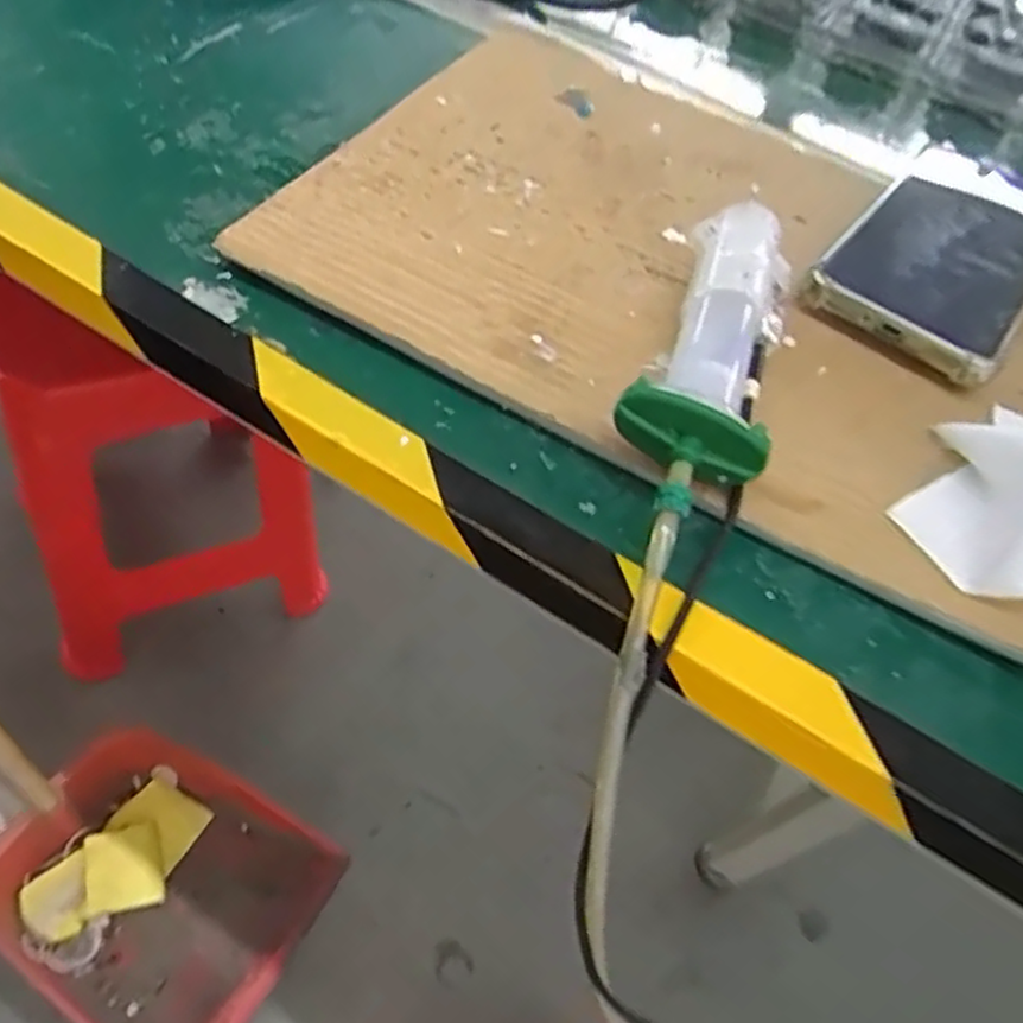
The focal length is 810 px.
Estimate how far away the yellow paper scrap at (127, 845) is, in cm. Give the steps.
Endpoints: (38, 941), (198, 801)
Actual size ~ 20.6 cm
Apparent size = sqrt((198 - 38)**2 + (941 - 801)**2) = 213 px
Distance from the camera = focal length * actual size / apparent size = 810 * 20.6 / 213 = 78.3 cm
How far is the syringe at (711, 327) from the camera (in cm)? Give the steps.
Endpoints: (774, 214), (658, 464)
Actual size ~ 10.1 cm
Apparent size = sqrt((774 - 658)**2 + (464 - 214)**2) = 276 px
Distance from the camera = focal length * actual size / apparent size = 810 * 10.1 / 276 = 29.6 cm
